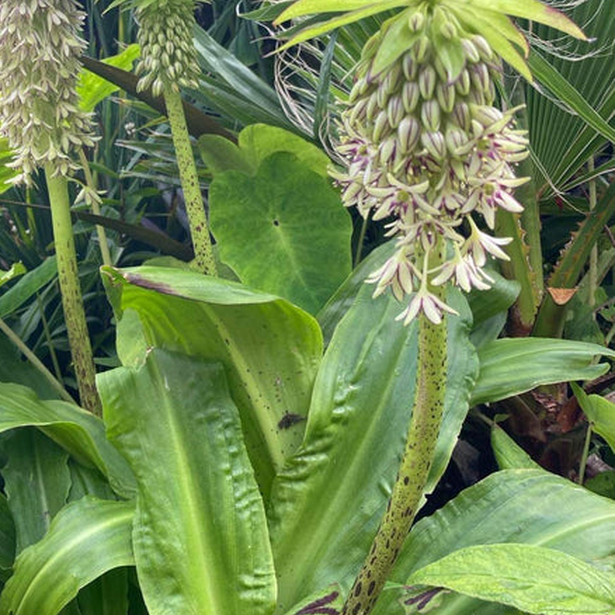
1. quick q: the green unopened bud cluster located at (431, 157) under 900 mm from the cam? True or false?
true
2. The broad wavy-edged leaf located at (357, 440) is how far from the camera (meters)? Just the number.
0.652
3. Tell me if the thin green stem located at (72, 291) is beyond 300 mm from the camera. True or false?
true
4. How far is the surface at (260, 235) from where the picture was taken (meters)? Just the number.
0.797
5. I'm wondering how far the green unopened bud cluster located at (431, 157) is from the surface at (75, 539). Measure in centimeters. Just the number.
31.9
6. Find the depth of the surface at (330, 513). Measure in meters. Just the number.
0.643
